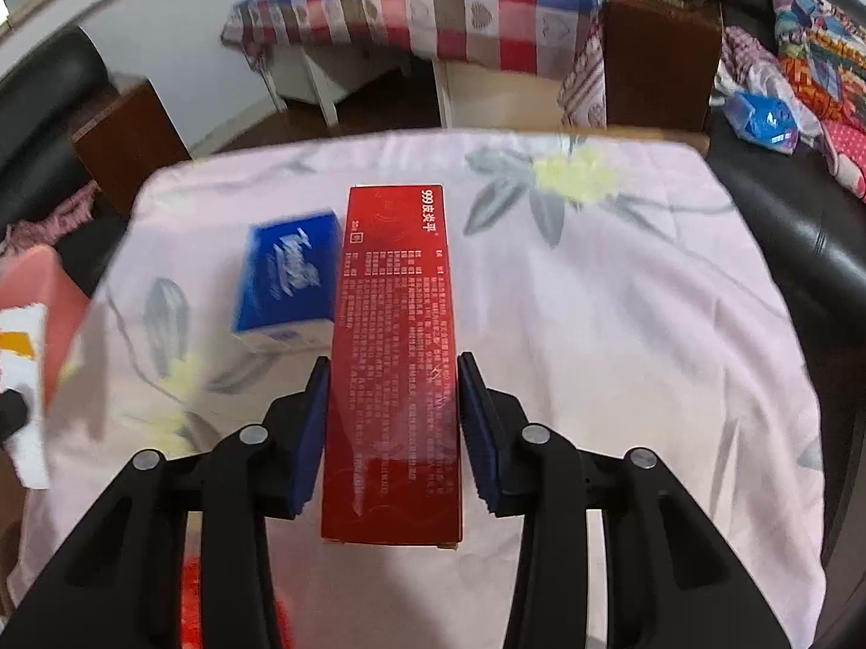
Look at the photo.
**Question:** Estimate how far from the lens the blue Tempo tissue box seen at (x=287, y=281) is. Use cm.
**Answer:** 18.0

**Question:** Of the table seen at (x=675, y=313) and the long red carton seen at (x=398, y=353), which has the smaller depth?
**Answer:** long red carton

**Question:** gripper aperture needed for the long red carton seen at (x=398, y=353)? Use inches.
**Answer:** 1.5

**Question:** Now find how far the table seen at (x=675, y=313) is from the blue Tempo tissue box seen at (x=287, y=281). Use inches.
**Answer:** 7.8

